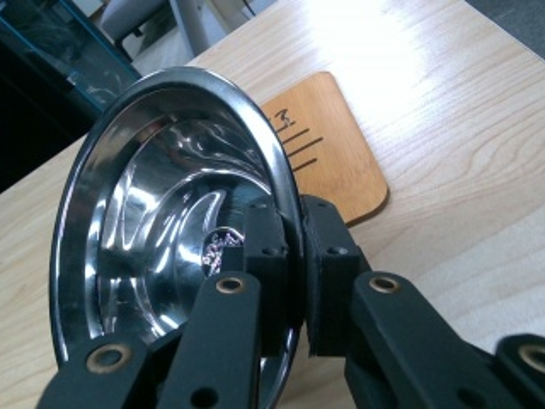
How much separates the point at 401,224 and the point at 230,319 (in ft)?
0.423

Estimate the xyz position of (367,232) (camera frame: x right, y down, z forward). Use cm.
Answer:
(4.5, 1.3, 17.9)

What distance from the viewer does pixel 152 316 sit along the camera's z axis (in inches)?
7.03

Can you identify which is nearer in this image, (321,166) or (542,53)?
(321,166)

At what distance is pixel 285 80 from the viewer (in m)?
0.299

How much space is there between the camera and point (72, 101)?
1.351 m

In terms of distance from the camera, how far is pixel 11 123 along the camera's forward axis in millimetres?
1259

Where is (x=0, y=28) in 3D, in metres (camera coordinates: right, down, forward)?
(-0.912, -0.592, 1.193)

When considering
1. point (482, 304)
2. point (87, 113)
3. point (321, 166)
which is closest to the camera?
point (482, 304)

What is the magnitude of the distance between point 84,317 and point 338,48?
0.249 metres

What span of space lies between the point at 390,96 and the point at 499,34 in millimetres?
63

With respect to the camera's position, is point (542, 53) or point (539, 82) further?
point (542, 53)

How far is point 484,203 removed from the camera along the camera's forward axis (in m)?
0.157

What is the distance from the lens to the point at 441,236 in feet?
0.520

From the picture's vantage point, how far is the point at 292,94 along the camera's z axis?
0.904 ft

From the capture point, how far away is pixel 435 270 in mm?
152

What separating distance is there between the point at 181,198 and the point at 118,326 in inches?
2.72

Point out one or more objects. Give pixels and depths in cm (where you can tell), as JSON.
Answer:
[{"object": "coaster", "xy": [332, 147], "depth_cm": 22.0}, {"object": "bowl", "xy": [169, 230]}]
